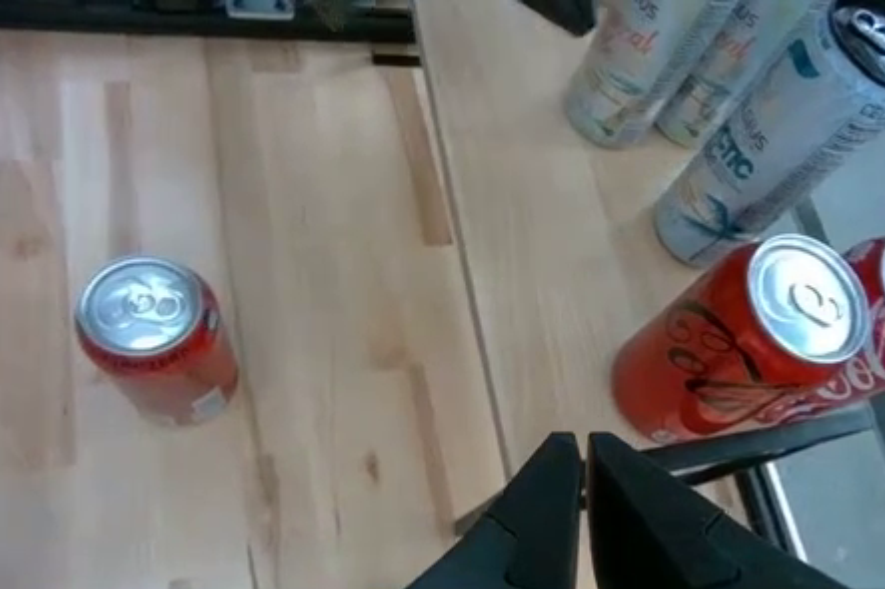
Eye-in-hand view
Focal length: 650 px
| the silver can at column 652, row 38 z-depth | 328 millimeters |
| the red canned beverage at column 750, row 340 overall length | 128 millimeters |
| the red canned beverage at column 750, row 340 real width | 58 millimeters |
| depth reading for the red canned beverage at column 750, row 340 | 241 millimeters |
